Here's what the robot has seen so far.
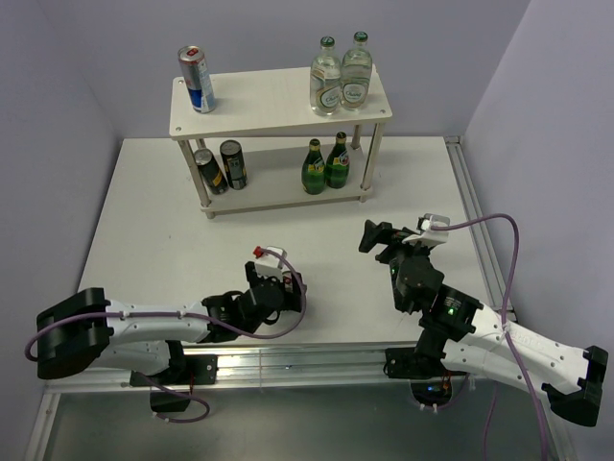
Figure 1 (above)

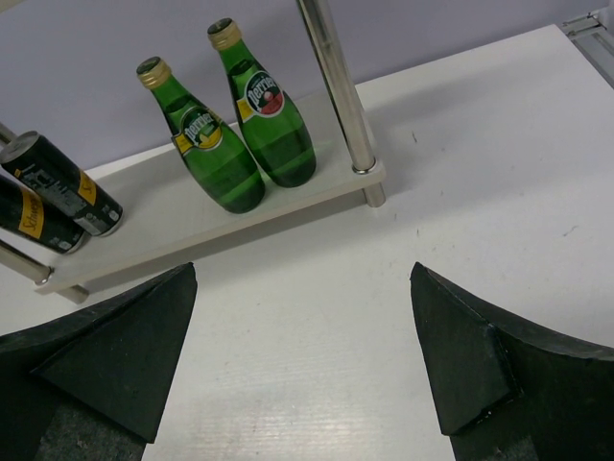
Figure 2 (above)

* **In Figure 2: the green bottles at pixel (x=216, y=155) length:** 7.3 inches.
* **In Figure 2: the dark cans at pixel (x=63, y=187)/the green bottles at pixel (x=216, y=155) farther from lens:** The dark cans.
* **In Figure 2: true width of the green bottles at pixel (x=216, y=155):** 2.1 inches.
